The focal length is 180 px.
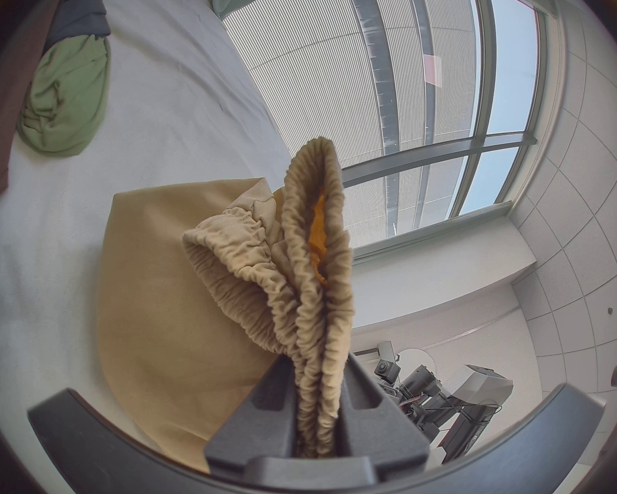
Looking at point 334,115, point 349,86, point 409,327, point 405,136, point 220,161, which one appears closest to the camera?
point 220,161

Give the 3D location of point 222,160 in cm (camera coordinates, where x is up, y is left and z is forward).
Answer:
(17.3, 17.3, 31.9)

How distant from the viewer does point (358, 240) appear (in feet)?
6.58

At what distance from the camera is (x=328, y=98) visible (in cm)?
89.4

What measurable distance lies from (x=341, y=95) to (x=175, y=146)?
1100 millimetres

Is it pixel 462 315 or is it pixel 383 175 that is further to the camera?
pixel 462 315

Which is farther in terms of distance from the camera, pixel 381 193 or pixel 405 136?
pixel 381 193

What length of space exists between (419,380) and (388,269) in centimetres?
187.6

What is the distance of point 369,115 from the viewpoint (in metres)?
1.01

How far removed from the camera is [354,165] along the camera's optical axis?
1.36 metres

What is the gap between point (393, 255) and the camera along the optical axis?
2.00 m

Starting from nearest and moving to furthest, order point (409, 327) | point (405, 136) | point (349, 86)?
point (349, 86)
point (405, 136)
point (409, 327)

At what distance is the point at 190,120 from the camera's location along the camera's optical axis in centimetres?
23.9

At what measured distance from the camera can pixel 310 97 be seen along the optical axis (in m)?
0.88

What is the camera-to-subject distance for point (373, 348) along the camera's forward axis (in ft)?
6.99

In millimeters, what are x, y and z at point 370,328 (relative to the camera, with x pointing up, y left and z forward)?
(-999, -755, 2015)

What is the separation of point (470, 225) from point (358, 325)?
6.181 feet

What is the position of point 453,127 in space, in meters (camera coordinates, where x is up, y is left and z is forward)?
(0.983, -1.175, 1.039)

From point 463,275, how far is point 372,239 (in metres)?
1.16

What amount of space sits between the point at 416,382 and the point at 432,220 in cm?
220.0

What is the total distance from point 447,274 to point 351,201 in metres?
1.38

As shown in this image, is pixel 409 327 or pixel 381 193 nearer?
pixel 381 193

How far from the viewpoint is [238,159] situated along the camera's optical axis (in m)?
0.39
